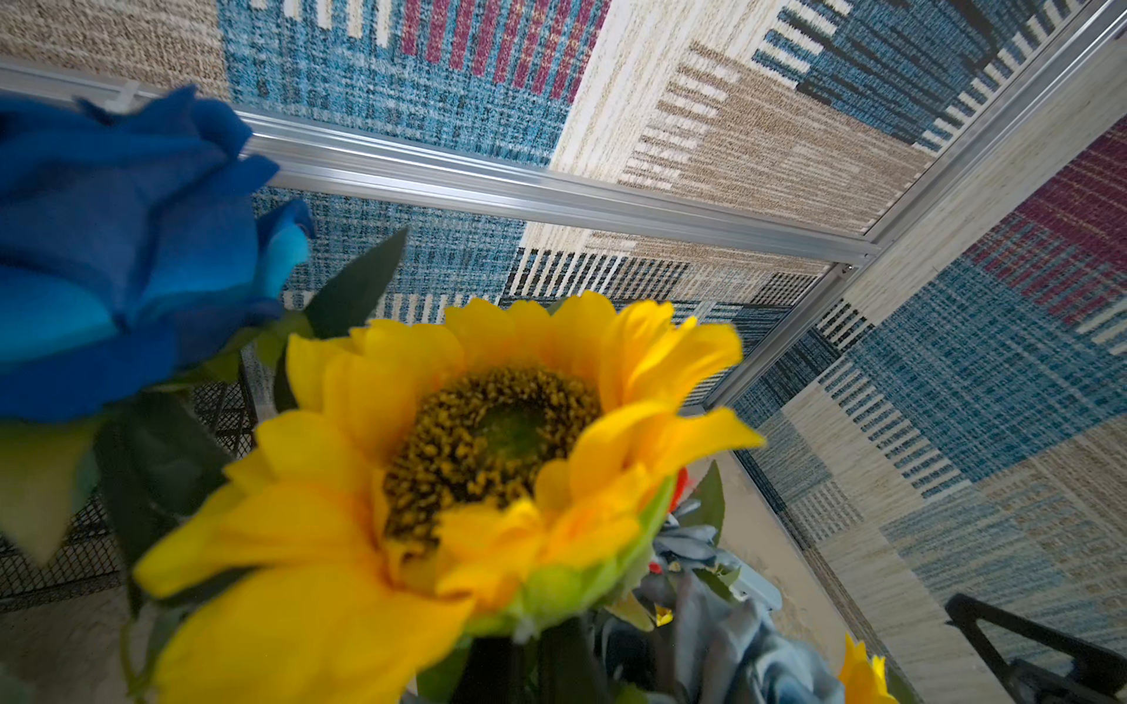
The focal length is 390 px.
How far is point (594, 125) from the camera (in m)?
0.318
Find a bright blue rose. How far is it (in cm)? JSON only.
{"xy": [142, 265], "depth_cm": 6.6}
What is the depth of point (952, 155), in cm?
50.6
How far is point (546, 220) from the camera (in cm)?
32.3
